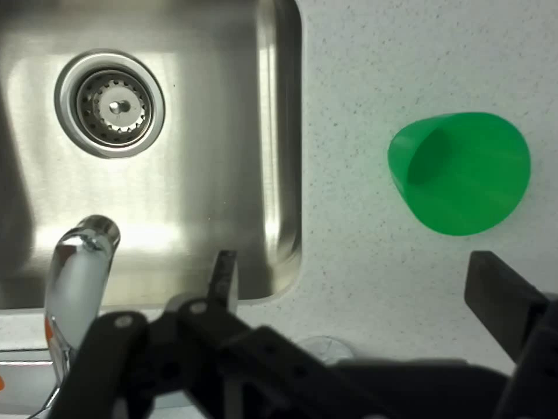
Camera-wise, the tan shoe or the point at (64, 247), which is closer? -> Not visible
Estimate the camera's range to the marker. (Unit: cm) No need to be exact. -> No marker in view
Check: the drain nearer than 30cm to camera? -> No
